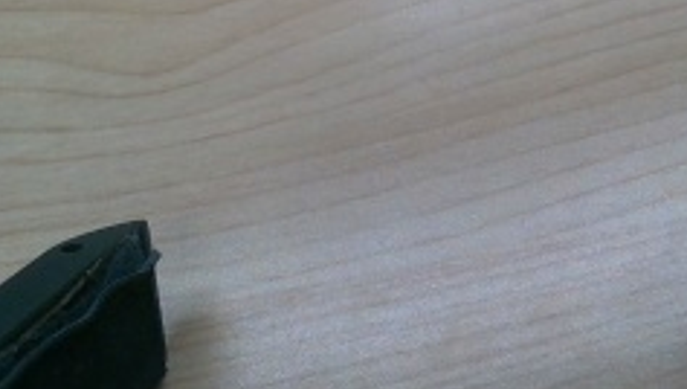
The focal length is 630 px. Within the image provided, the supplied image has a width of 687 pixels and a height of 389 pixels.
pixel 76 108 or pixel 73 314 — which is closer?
pixel 73 314

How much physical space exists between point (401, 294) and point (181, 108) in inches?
2.17

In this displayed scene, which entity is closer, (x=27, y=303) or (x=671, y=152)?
(x=27, y=303)

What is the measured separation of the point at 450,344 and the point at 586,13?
0.07 meters

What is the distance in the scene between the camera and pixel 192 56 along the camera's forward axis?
0.13 m

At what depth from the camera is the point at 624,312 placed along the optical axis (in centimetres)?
9.7

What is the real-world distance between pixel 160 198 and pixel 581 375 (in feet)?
0.25

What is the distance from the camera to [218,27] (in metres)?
0.13

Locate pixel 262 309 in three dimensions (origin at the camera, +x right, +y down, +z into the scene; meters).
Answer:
(-0.013, 0.019, 0.104)

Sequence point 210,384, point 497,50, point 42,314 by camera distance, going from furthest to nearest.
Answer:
point 497,50, point 210,384, point 42,314

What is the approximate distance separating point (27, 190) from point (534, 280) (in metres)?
0.09

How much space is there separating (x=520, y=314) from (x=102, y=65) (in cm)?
9.2

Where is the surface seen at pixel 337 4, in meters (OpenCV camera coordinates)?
(-0.001, -0.038, 0.131)

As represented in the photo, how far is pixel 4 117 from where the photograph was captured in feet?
0.41

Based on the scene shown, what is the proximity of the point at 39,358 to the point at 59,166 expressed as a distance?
2.53 inches

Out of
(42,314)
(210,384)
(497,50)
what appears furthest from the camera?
(497,50)

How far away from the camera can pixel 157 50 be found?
130 mm

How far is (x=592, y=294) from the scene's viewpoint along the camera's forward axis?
99 millimetres

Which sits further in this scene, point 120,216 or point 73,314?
point 120,216

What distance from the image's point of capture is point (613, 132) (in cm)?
11.2

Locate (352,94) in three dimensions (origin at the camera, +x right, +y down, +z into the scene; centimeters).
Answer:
(0.2, -1.9, 12.1)

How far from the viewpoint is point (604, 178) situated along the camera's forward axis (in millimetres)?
108

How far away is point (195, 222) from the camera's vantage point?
112 mm
